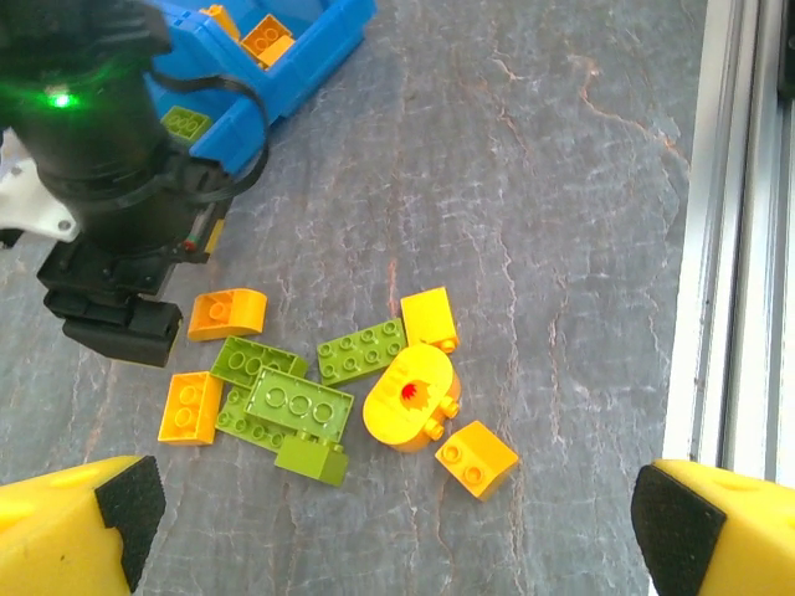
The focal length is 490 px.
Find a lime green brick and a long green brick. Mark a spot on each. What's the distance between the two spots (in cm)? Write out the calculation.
Lime green brick: pixel (318, 460), depth ≈ 28.3 cm
Long green brick: pixel (299, 404), depth ≈ 31.3 cm
Gap across the image ≈ 3.1 cm
Depth gap = 31.3 - 28.3 = 3.0 cm
Distance = √(gap across the image² + depth gap²) = √(3.1² + 3.0²) = 4.3 cm
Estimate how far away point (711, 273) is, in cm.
29.6
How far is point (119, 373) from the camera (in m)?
0.41
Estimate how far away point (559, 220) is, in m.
0.34
